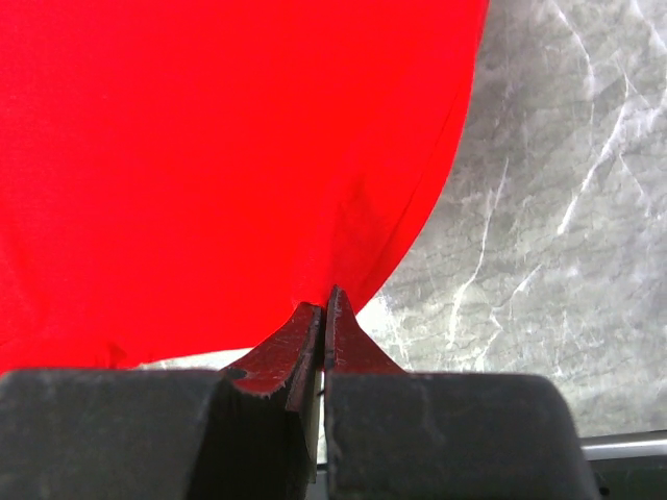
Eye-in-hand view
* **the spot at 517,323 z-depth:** 27.1 centimeters
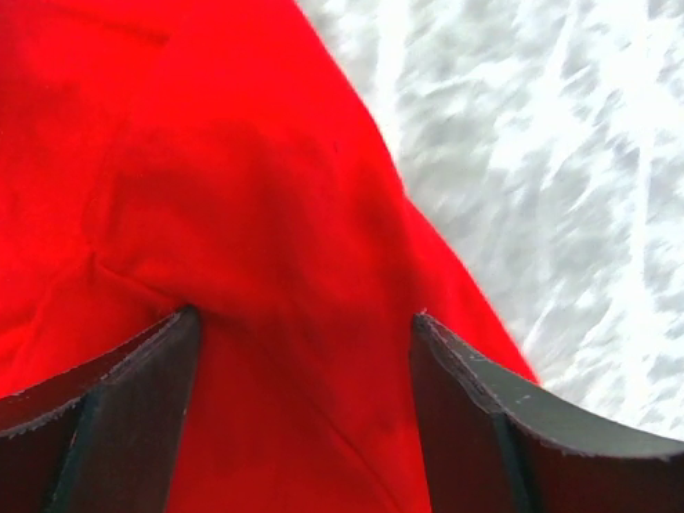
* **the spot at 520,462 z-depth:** 6.7 centimeters
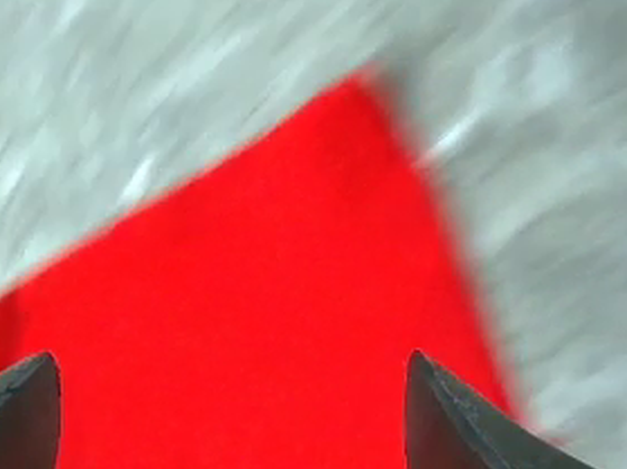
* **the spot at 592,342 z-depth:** 23.0 centimeters
